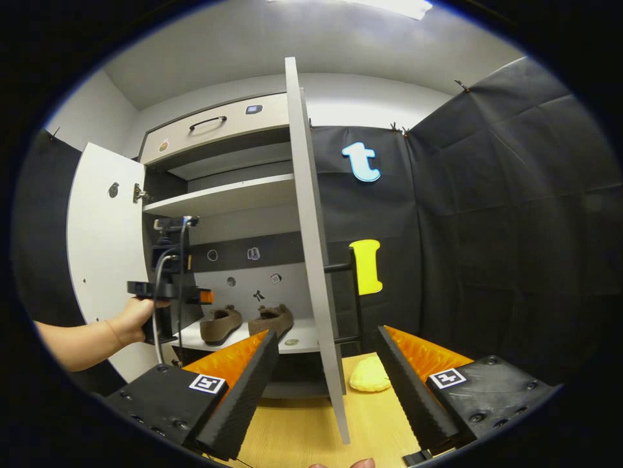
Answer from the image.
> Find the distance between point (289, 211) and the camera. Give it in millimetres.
748
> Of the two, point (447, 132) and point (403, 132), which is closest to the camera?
point (447, 132)
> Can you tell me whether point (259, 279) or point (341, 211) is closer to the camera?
point (259, 279)
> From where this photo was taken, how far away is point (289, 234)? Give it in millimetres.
738
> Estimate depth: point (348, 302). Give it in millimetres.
1056
